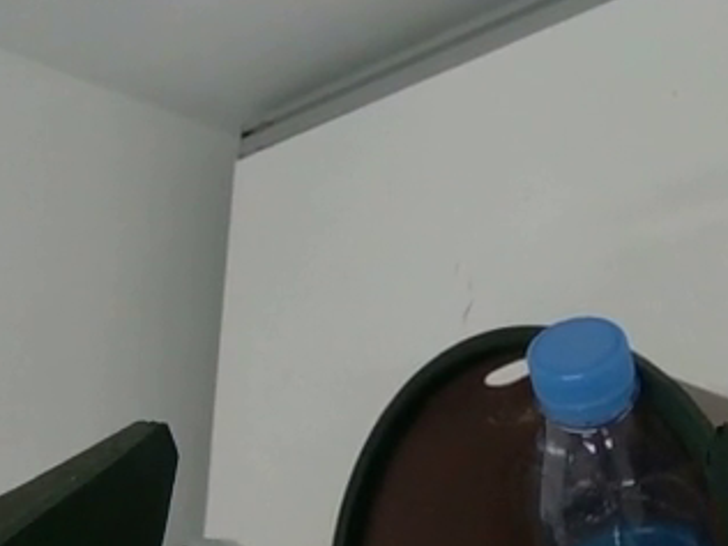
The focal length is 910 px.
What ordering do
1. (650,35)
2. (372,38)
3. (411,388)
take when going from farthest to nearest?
(372,38)
(650,35)
(411,388)

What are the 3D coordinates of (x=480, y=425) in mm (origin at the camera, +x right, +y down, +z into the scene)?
(51, 67, 392)

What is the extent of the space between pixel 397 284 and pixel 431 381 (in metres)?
0.401

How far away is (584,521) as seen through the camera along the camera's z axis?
0.295 meters

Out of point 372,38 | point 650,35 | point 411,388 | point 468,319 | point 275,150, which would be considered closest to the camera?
point 411,388

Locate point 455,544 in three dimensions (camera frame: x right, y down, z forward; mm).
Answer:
(41, 123, 405)

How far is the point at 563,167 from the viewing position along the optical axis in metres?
0.652

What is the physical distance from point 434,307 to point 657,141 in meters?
0.224

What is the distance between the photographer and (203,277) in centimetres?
108.1

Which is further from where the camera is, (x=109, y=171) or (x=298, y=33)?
(x=109, y=171)

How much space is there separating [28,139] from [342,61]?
0.338 metres

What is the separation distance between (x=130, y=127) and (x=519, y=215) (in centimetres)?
54.5

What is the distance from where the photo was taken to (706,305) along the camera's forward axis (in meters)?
0.540

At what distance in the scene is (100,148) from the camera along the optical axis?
3.365 ft

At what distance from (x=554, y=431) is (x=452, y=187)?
0.471 meters

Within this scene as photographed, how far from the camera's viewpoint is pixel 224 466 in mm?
905

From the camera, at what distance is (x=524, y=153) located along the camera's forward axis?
686 millimetres

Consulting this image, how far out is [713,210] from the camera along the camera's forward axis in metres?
0.550

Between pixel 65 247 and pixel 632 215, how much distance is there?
623mm

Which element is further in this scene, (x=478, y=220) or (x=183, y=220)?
(x=183, y=220)

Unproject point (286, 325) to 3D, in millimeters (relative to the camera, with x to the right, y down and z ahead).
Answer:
(-72, 51, 876)

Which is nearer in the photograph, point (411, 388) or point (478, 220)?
point (411, 388)

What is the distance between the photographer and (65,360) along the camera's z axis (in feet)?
3.155
